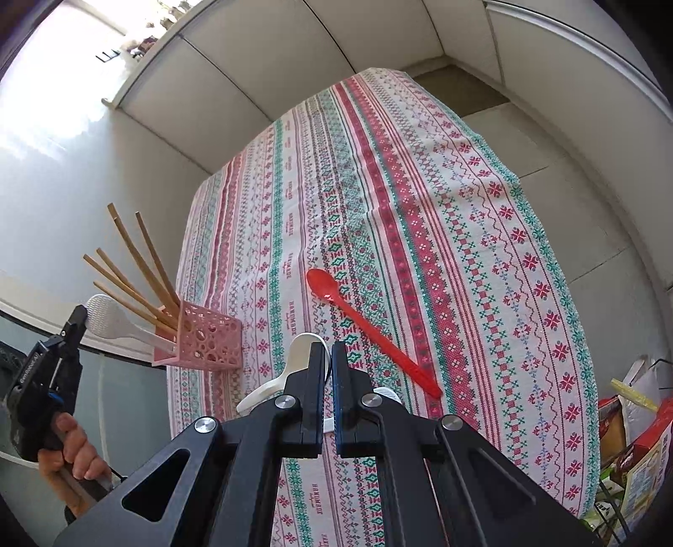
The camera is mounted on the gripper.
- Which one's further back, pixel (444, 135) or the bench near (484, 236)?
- pixel (444, 135)
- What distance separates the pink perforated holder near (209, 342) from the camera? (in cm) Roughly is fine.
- about 28 centimeters
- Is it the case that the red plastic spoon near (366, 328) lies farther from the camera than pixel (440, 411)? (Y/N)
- Y
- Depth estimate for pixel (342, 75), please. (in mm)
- about 759 millimeters
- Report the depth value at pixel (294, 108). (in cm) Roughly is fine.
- about 48 centimeters
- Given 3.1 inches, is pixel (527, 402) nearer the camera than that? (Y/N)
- N
